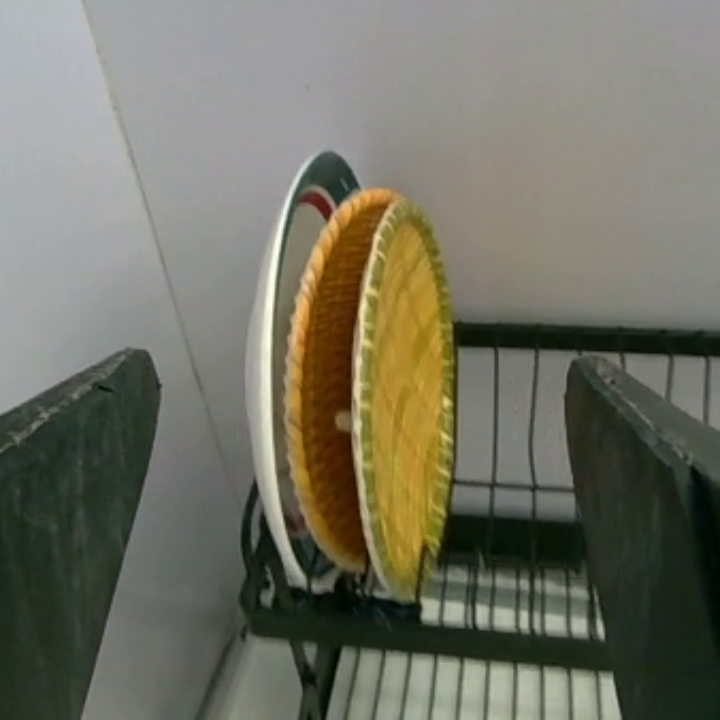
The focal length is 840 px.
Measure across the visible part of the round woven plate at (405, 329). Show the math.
True size ≈ 17.2 cm
Edge pixels: (403, 201), (403, 599)
Apparent size = 599 − 201 = 398 px
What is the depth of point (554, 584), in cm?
59.6
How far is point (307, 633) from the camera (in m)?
0.336
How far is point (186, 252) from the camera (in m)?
0.494
